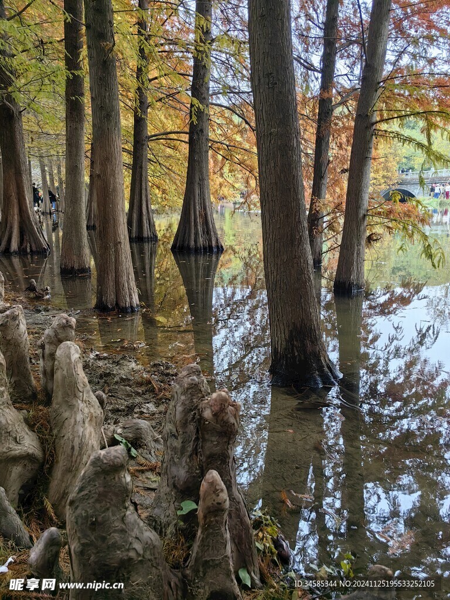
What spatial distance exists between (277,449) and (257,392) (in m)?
1.06

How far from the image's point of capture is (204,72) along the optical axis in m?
14.0

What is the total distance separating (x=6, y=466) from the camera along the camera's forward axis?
6.16 ft

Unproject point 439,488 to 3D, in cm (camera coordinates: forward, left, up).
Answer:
(293, -147, -130)

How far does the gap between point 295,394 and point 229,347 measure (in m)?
1.60

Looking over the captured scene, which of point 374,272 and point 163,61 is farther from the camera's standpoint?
point 374,272

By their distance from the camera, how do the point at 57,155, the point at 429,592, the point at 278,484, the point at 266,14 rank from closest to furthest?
the point at 429,592
the point at 278,484
the point at 266,14
the point at 57,155

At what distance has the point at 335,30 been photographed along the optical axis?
10.5 metres

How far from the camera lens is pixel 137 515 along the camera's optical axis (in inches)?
58.6

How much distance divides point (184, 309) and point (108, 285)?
4.71ft

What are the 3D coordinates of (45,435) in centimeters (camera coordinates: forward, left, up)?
(216, 91, -68)

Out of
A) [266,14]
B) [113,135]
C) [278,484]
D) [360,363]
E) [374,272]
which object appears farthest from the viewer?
[374,272]

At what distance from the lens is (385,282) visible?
11.2m

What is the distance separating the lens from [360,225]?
8664mm

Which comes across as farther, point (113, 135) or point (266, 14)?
point (113, 135)

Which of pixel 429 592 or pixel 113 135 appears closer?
pixel 429 592

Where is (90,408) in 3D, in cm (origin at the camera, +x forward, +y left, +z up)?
(212, 67, -54)

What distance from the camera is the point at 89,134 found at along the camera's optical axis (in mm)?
20828

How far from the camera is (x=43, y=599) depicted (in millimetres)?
1419

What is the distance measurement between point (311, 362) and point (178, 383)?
2881 millimetres

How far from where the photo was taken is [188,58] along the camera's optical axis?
12336 millimetres

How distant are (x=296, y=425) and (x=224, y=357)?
177 centimetres

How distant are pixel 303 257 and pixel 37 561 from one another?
3.62m
